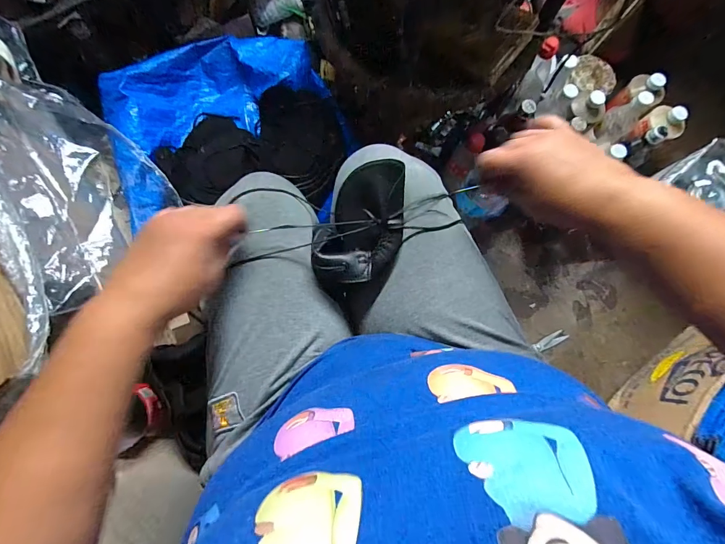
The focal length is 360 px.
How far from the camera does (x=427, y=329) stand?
13.72 inches

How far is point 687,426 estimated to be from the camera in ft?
1.886

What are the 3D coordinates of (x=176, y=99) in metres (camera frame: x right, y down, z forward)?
(-0.411, -0.382, 0.802)

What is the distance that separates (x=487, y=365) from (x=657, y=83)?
0.831 metres

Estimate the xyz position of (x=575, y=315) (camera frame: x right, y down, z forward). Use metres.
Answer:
(0.474, 0.097, 0.806)

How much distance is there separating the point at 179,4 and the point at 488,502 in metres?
1.011

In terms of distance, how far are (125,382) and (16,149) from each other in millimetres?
349

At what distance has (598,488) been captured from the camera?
13.9 cm

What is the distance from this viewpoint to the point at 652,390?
691 millimetres

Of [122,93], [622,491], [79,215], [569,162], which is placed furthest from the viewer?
[122,93]

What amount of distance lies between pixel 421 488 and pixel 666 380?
75.5 centimetres

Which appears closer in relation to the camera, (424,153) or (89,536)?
(89,536)

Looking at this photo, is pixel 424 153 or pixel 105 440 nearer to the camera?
pixel 105 440

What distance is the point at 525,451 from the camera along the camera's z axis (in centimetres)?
15.8

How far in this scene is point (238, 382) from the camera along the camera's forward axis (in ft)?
1.098

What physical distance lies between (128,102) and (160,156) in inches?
4.44

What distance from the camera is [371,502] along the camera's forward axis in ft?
0.513

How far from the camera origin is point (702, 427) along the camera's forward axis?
1.814 ft

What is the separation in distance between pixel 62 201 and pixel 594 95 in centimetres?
90.2

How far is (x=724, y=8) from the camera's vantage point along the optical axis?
0.663m

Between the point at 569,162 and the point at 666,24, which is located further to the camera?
the point at 666,24

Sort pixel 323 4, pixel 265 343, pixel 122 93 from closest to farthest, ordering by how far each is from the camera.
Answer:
pixel 265 343, pixel 323 4, pixel 122 93

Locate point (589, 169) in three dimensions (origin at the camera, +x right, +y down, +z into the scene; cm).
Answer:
(18.0, -8.1, 28.7)
